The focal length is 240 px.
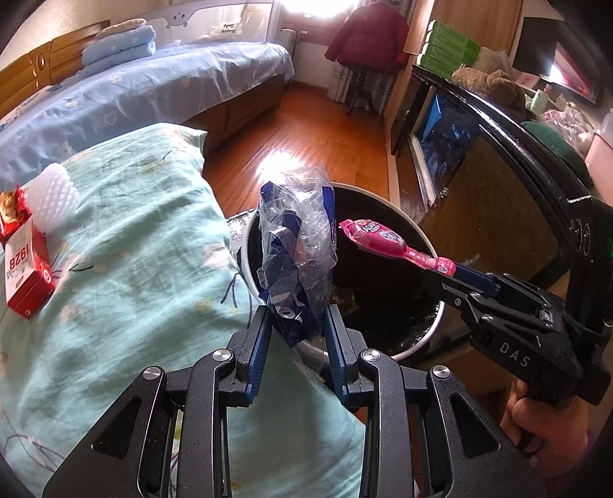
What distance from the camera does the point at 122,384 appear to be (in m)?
0.10

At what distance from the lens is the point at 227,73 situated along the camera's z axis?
0.73 metres

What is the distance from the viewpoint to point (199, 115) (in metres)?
0.72

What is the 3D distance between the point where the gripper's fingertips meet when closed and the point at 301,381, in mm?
41

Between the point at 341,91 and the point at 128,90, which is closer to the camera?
the point at 128,90

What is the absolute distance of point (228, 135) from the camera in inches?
41.49

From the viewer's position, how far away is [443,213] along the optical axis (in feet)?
1.48

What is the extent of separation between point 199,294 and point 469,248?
412 mm

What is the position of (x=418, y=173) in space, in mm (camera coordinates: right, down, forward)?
(428, -272, 707)

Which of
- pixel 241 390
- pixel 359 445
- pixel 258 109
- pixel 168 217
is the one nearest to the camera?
pixel 241 390

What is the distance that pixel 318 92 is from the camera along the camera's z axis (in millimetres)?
2028

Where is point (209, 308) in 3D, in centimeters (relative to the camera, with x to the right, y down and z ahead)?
(-5.0, 3.3, 13.0)

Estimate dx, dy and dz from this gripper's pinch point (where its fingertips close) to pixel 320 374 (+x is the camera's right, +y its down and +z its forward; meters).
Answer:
(0.017, 0.047, 0.012)

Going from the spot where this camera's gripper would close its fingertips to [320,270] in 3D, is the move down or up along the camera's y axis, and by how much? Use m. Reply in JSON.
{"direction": "up", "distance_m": 0.026}

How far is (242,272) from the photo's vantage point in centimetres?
17.2

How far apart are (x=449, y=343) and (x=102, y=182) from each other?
544 millimetres

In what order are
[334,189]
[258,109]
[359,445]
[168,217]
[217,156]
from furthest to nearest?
[258,109]
[217,156]
[334,189]
[168,217]
[359,445]

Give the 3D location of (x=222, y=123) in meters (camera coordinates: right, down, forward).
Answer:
(-0.327, -0.581, 0.924)

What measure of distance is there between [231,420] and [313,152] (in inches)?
50.12

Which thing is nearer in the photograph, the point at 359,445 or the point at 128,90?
the point at 359,445

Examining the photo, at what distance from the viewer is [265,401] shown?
4.21 inches

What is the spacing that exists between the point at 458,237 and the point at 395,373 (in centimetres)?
42.0

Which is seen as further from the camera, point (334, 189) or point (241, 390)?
point (334, 189)

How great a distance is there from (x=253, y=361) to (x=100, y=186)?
0.793ft

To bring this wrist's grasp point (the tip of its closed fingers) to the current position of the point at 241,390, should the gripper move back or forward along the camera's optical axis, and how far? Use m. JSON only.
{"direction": "back", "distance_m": 0.064}

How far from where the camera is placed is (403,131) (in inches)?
37.23

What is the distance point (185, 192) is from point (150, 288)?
3.66 inches
